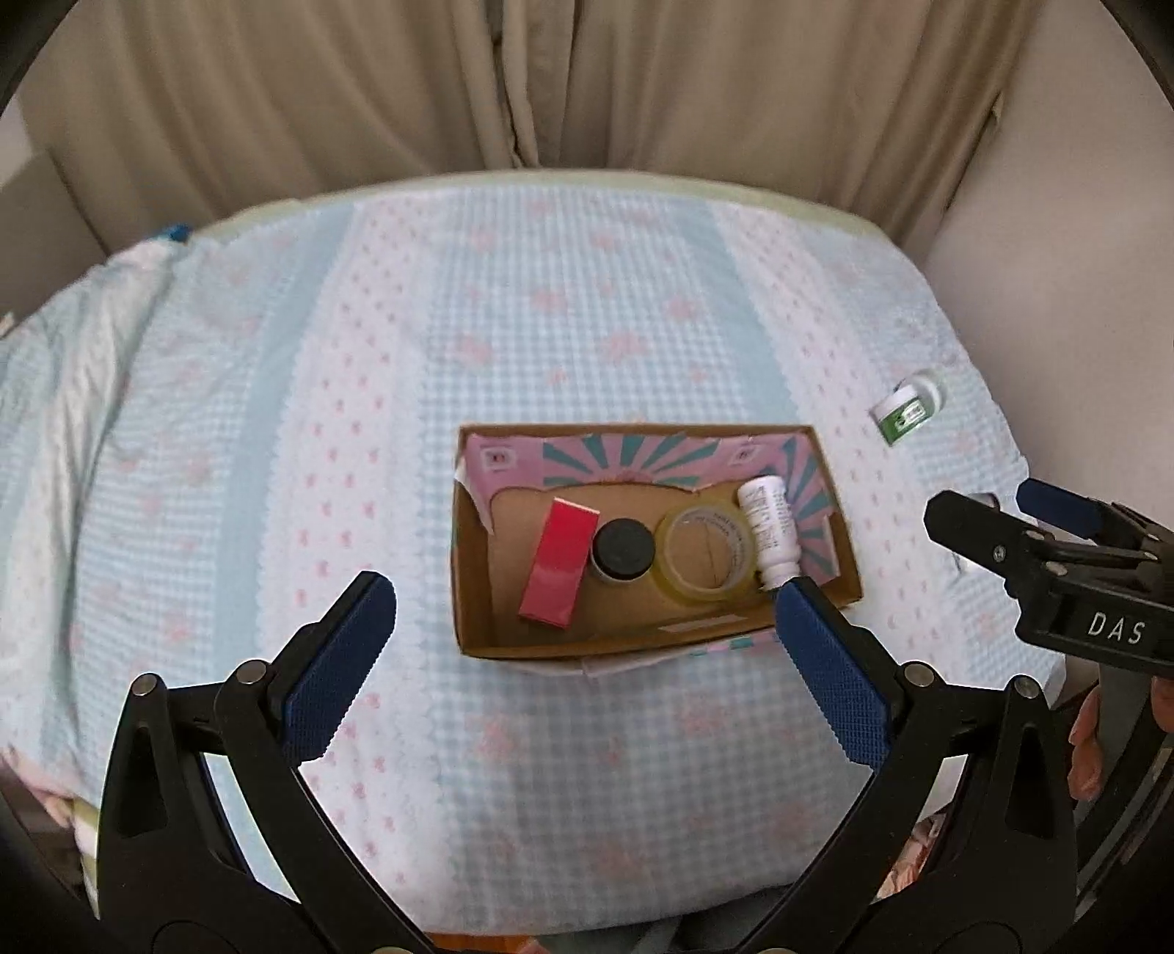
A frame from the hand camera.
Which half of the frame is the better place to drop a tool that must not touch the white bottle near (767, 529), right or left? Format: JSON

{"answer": "left"}

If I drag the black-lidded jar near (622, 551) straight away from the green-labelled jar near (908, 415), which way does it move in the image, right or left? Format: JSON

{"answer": "left"}

